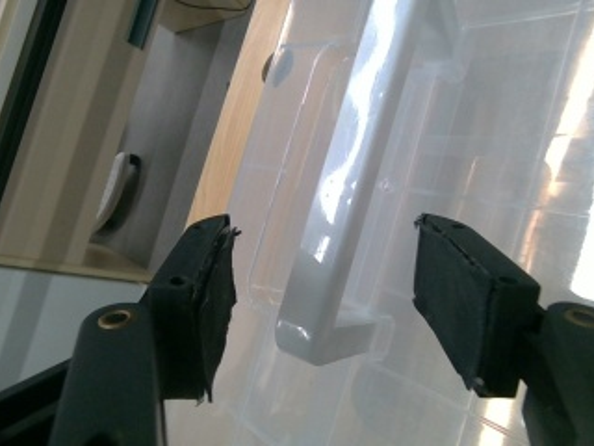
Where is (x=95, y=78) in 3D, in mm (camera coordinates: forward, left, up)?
(1296, 661, 472)

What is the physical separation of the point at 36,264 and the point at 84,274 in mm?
151

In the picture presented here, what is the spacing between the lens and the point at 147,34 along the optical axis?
1.39 meters

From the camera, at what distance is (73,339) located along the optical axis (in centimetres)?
134.4

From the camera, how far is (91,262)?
4.783ft

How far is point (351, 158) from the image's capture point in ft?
0.35

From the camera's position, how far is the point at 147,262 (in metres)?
1.67

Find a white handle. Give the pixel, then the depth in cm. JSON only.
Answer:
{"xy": [355, 186], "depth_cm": 10.5}

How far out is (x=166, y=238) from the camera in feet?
5.33

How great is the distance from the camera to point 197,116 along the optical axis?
5.480 feet

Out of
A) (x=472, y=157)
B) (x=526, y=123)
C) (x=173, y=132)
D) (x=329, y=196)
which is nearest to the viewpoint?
(x=329, y=196)

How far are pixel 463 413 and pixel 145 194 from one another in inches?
68.43

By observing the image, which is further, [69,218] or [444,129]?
[69,218]

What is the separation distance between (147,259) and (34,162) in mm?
605

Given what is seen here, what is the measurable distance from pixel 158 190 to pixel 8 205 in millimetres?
625

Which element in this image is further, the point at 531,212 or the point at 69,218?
the point at 69,218

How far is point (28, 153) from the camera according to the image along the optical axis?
3.914 ft

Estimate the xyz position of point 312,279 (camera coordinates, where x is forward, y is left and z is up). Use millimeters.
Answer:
(107, -4, -15)
